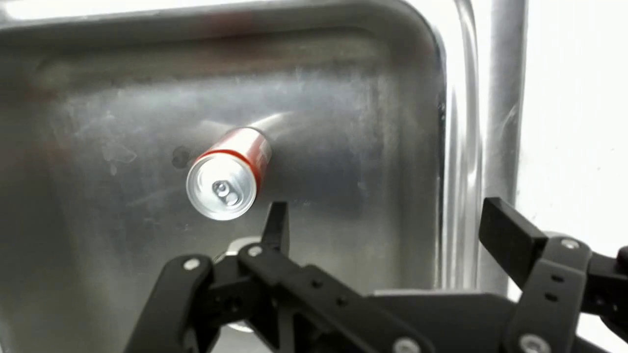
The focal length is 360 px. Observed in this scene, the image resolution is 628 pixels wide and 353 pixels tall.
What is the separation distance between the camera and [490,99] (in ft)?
0.781

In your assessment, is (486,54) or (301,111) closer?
(486,54)

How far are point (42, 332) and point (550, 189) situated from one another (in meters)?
0.461

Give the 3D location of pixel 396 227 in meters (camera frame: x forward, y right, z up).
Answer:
(0.388, 0.086, -0.059)

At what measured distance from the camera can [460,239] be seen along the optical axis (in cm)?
26.9

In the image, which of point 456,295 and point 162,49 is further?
point 162,49

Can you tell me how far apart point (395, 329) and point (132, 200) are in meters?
0.386

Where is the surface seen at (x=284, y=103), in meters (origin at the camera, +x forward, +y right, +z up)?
(0.361, -0.033, 0.069)

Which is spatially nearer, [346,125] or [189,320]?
[189,320]

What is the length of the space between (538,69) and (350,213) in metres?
0.224

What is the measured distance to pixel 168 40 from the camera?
0.322m

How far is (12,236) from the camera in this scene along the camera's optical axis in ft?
1.042

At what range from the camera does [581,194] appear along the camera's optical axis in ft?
0.851

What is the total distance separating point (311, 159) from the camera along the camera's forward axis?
378mm

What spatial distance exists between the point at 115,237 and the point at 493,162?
0.390 meters

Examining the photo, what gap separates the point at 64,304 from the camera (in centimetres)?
37.1

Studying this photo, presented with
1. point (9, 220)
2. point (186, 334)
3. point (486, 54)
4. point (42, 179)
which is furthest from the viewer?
point (42, 179)

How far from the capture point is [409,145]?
32.8cm

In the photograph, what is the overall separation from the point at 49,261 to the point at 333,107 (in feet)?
1.059

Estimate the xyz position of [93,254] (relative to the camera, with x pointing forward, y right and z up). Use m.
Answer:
(0.402, -0.250, -0.092)

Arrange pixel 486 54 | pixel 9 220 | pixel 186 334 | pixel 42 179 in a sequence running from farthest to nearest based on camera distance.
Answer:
pixel 42 179 → pixel 9 220 → pixel 486 54 → pixel 186 334

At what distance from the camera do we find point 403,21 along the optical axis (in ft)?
0.795

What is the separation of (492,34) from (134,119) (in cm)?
32.9
